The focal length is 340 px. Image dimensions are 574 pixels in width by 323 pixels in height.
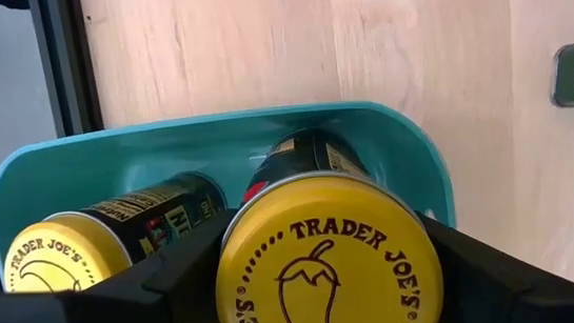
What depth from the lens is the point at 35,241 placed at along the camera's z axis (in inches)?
4.44

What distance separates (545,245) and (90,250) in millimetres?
226

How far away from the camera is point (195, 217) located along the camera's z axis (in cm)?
17.9

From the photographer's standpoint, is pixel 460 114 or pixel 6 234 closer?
pixel 6 234

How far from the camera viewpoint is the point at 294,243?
0.066 metres

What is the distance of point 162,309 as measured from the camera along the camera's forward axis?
0.053 m

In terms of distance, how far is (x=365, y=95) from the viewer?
0.636ft

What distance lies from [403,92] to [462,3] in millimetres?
54

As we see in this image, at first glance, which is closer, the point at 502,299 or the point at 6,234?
the point at 502,299

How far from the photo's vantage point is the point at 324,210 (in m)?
0.065

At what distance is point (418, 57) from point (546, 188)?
101 mm

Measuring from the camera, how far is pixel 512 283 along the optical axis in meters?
0.060

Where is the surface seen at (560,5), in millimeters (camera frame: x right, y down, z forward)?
(139, -79, 172)

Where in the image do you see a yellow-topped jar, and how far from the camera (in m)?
(325, 264), 0.067 m

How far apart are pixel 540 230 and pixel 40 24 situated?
1.031 ft

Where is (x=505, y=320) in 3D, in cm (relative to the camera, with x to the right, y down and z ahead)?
(4.0, 2.9, 6.1)

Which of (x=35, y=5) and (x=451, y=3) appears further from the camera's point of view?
(x=35, y=5)

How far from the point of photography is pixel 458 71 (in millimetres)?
184
